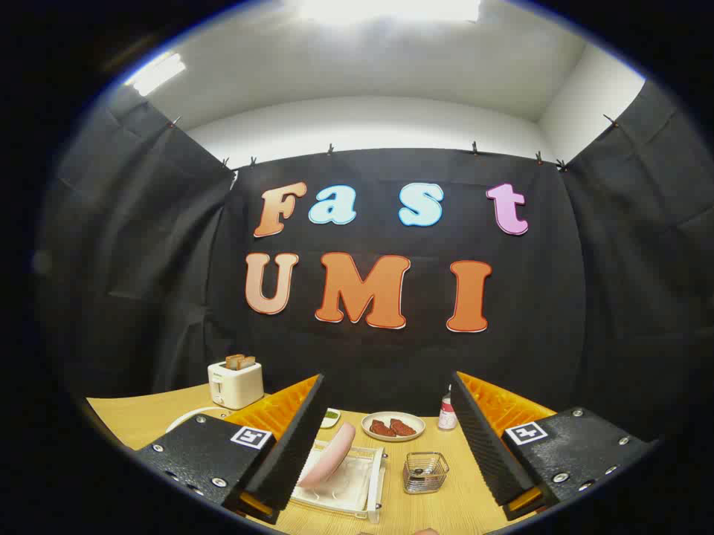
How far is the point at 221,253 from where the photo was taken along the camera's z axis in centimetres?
112.5

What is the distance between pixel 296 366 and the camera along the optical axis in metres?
0.845

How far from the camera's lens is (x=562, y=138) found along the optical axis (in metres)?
1.299

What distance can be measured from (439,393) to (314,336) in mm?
509

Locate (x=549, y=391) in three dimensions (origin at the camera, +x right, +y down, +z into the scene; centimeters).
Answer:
(69.9, 53.4, 57.3)

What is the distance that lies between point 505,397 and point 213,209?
1480mm

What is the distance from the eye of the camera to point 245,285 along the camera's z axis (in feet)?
3.347

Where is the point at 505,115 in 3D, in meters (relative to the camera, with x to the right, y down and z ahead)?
(1.466, -1.886, 1.702)

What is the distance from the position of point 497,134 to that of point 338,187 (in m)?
1.723

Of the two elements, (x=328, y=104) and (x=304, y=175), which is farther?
(x=328, y=104)

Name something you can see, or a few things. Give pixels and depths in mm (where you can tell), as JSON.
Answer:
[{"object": "table", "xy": [149, 420]}, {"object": "shallow dish", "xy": [393, 426], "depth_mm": 550}, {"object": "white dish rack", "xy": [349, 490]}, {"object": "small bottle", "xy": [447, 414], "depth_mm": 525}, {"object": "pink plate", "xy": [327, 455]}, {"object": "wire basket", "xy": [425, 473]}]

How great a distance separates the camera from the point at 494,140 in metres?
1.593

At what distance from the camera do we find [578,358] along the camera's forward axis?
57.4 centimetres

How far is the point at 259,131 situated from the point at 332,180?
64.73 inches

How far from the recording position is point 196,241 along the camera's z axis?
1062 millimetres

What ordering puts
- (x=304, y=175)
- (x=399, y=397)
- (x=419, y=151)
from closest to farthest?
(x=399, y=397), (x=419, y=151), (x=304, y=175)

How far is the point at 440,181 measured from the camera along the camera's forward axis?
0.967 meters

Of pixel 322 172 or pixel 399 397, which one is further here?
pixel 322 172
